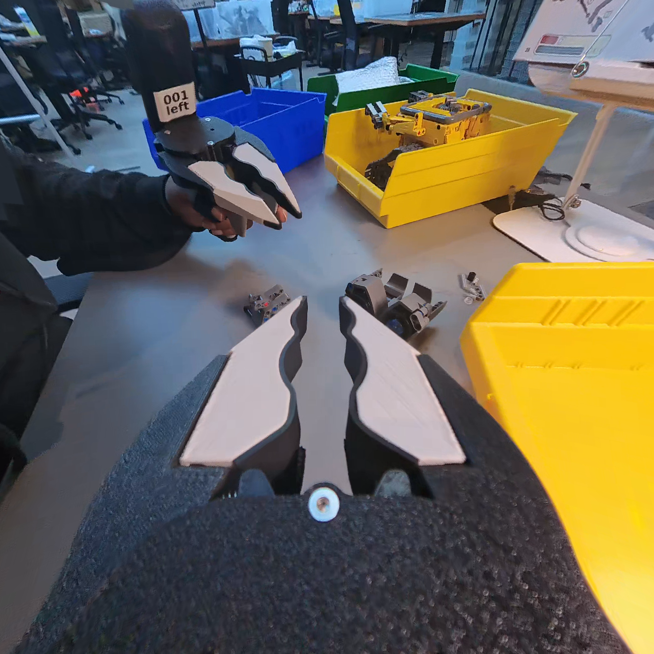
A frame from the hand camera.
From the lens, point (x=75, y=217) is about 0.344 meters away.
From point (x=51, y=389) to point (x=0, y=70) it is 3.751 meters.
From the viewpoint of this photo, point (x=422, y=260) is 0.353 meters away.
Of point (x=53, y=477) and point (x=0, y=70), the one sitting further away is point (x=0, y=70).
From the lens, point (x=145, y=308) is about 0.323 meters away.
